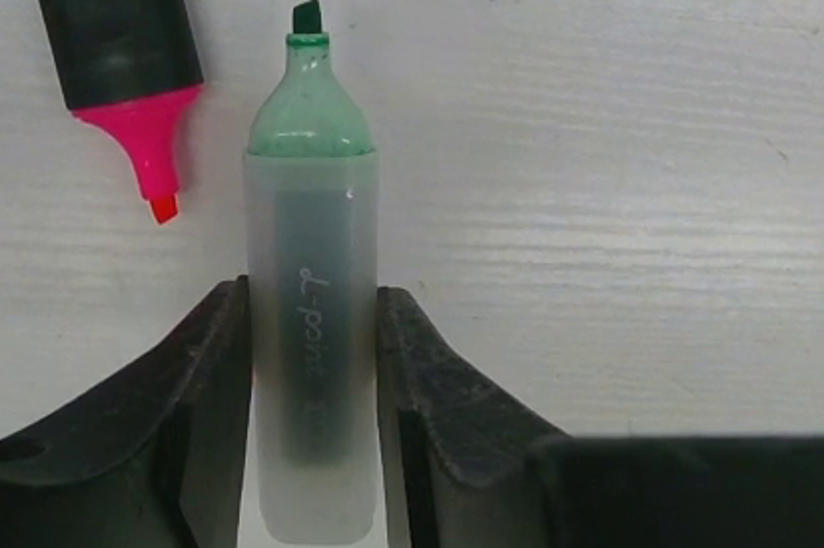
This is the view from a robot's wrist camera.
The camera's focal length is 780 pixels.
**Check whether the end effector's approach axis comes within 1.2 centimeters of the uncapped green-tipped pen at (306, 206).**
No

